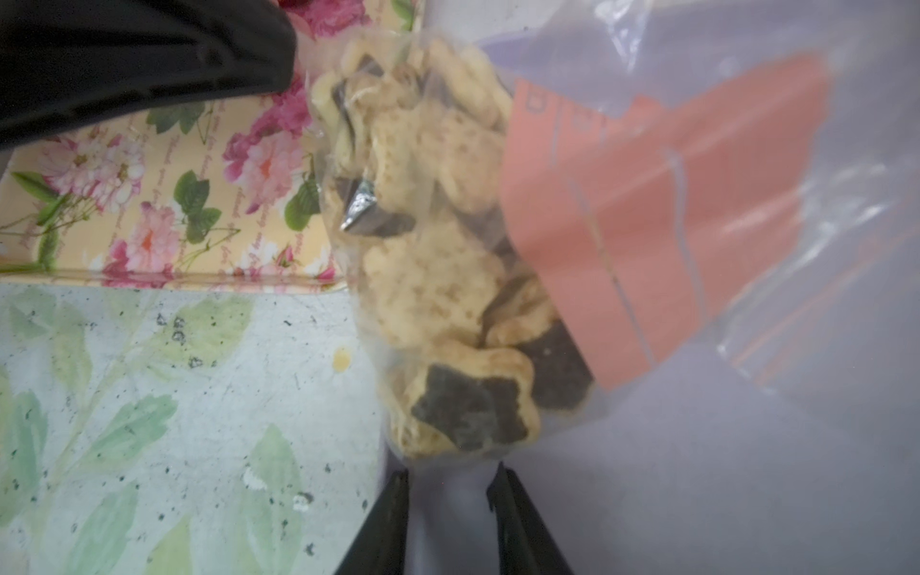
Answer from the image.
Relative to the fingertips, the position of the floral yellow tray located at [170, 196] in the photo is higher.
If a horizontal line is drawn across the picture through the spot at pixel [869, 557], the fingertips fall above it.
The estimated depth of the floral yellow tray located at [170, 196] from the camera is 6.1 in.
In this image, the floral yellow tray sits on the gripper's left.
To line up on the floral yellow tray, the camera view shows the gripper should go up.
